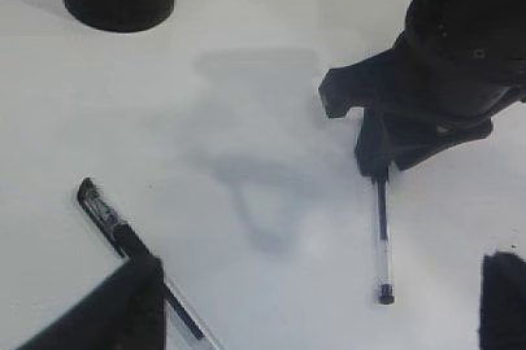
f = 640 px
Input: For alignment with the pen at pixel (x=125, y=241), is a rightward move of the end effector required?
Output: No.
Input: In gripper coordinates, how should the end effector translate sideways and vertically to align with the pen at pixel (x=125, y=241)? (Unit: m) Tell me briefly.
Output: Move 0.104 meters left and 0.107 meters down.
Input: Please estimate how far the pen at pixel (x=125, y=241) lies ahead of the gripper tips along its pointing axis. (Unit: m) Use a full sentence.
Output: Measured along the approach axis, the fingertips are short of the pen at pixel (x=125, y=241) by 0.198 meters.
